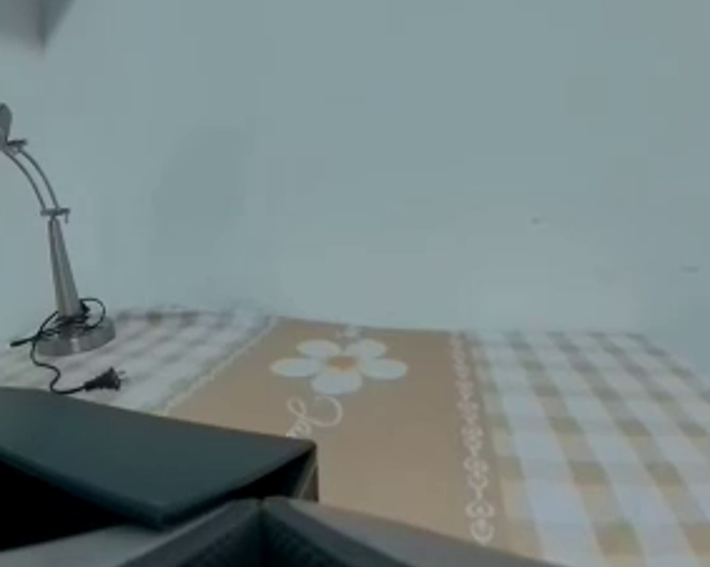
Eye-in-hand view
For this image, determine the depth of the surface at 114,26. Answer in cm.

62.7 cm.

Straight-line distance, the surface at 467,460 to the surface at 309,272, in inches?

Around 17.4 in.

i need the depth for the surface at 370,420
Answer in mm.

Looks like 365 mm.

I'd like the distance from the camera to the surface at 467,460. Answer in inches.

Depth: 11.9 in.

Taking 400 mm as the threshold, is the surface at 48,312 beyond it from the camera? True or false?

True.

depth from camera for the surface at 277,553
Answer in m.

About 0.084 m.

